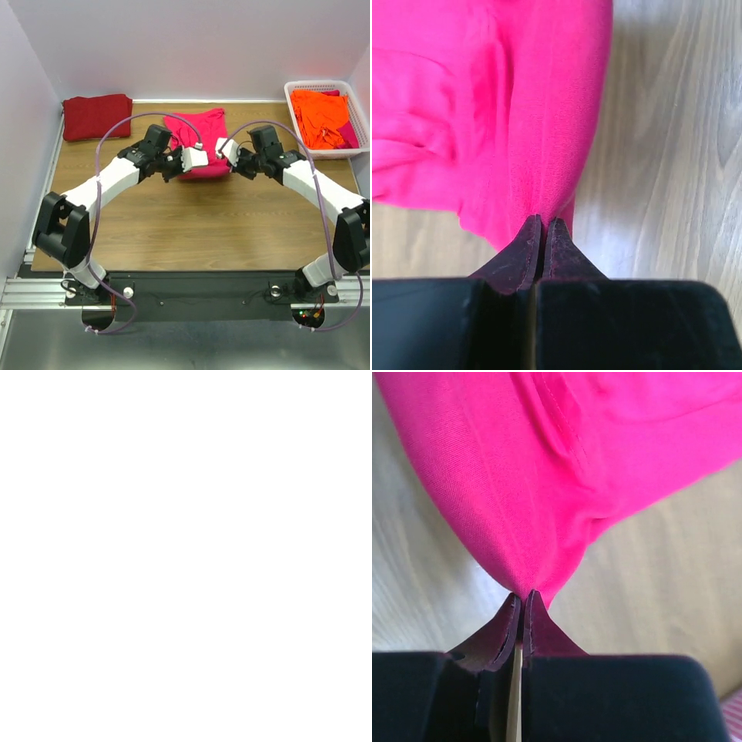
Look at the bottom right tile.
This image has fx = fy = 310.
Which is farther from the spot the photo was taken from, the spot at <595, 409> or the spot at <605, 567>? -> spot at <605, 567>
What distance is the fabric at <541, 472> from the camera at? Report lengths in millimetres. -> 237
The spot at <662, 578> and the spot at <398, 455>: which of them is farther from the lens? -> spot at <662, 578>
